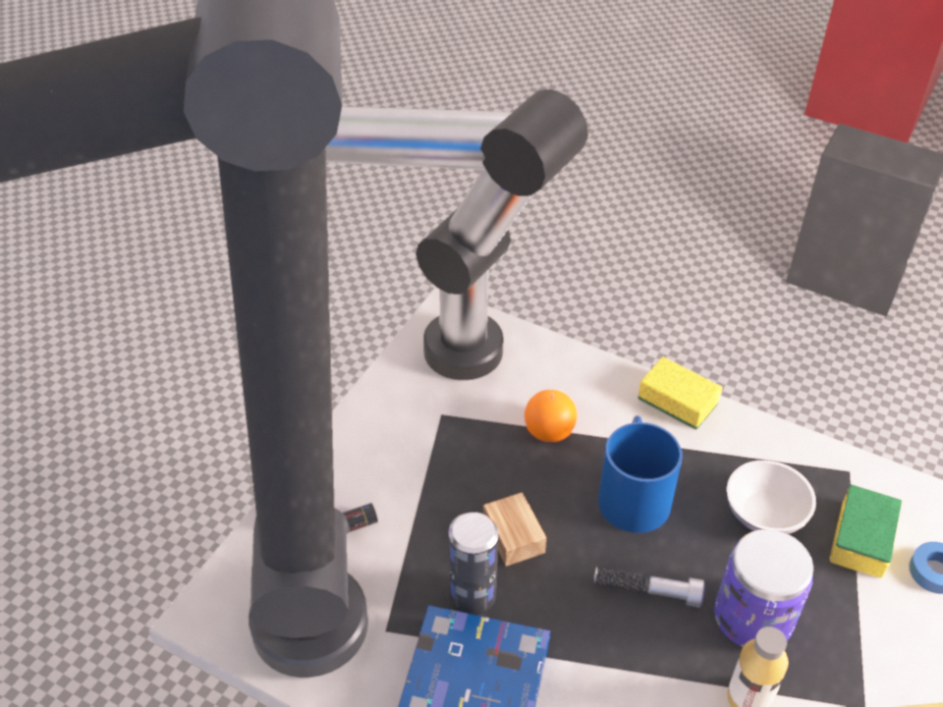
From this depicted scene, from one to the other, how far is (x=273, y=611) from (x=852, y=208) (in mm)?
1695

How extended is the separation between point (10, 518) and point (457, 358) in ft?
3.612

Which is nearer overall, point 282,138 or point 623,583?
point 282,138

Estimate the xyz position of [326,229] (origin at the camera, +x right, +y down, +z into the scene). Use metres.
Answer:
(-0.110, -0.095, 0.866)

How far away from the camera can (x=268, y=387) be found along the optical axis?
940 mm

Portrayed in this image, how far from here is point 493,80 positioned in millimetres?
3184

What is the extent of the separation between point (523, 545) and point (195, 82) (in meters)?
0.767

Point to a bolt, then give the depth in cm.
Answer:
(656,585), 129.6 cm

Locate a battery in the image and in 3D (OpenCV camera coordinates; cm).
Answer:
(360, 516), at (-13.2, 19.6, 136.0)

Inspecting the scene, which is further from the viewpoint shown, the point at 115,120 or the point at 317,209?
the point at 317,209

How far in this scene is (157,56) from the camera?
2.391ft

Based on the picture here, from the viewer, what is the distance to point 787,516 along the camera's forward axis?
4.554 ft

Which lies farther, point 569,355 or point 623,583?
point 569,355

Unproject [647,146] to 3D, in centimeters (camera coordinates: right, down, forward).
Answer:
(46.1, -54.1, 297.2)

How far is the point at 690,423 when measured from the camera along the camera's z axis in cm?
148.6

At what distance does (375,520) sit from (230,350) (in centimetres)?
118.1

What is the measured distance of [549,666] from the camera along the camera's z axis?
1.253 m

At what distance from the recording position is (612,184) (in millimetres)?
2863

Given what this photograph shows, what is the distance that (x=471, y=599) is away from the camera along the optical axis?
4.154 feet
